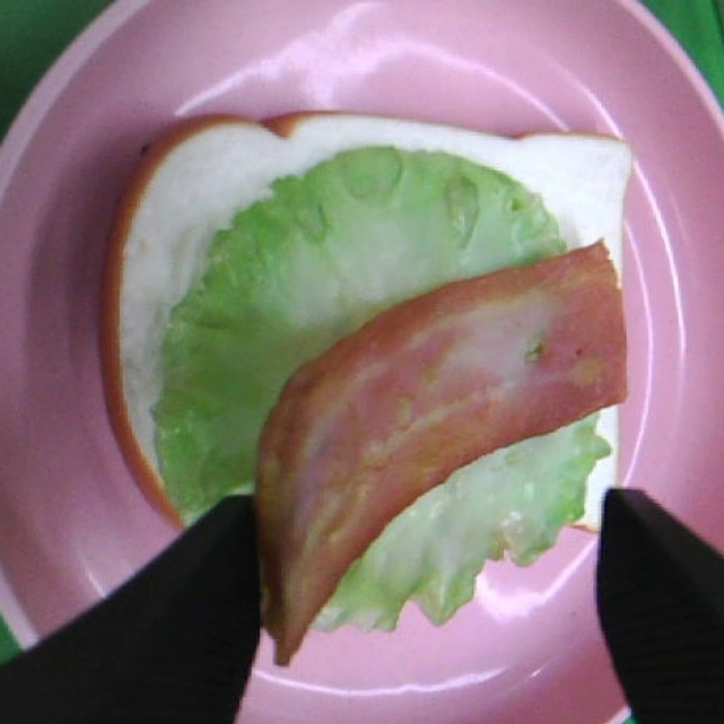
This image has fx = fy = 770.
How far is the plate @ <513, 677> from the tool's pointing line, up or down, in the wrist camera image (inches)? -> 3.5 down
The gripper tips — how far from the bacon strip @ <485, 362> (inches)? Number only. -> 2.5
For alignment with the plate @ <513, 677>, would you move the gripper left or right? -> right
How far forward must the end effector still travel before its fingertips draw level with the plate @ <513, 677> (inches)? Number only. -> 2.5
